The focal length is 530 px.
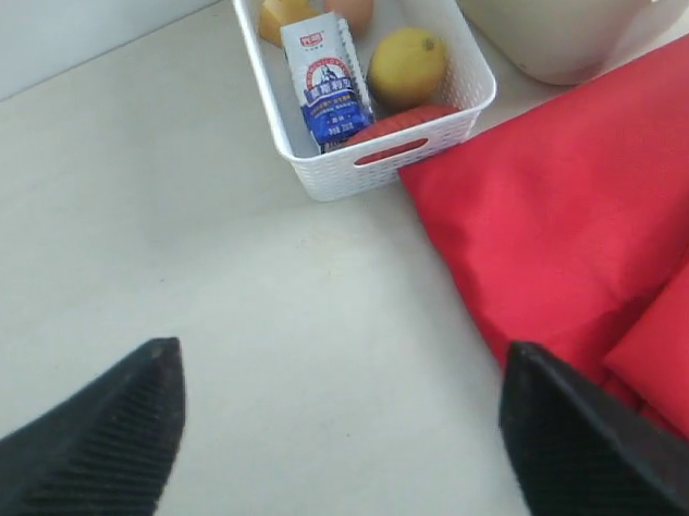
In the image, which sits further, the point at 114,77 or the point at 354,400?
the point at 114,77

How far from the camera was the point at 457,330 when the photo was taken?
0.385 metres

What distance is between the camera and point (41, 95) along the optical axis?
0.479 m

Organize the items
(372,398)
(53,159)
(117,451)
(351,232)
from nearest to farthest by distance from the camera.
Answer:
(117,451) < (372,398) < (351,232) < (53,159)

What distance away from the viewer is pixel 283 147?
0.341 m

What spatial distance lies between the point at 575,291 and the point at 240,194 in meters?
0.261

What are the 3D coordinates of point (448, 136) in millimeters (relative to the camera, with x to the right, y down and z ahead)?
(73, -85, 373)

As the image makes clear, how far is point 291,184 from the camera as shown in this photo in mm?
432

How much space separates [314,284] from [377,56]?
17.9 cm

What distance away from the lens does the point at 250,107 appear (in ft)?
1.503

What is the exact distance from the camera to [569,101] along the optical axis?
1.348 ft

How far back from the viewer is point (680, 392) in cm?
31.8

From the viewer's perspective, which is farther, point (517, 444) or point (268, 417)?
point (268, 417)

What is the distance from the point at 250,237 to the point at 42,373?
0.588 ft

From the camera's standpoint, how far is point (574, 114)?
407 millimetres

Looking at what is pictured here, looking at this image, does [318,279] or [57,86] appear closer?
[318,279]

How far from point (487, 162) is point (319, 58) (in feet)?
0.489

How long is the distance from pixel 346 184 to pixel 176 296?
6.09 inches

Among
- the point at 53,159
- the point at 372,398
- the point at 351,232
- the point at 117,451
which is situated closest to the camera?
the point at 117,451

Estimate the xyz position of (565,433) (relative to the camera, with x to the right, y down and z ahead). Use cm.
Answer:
(3.4, 2.7, 8.4)

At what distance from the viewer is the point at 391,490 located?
357 millimetres

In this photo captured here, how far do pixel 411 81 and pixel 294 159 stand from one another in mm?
115

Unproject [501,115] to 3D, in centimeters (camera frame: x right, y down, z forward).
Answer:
(12.9, -11.7, 43.8)
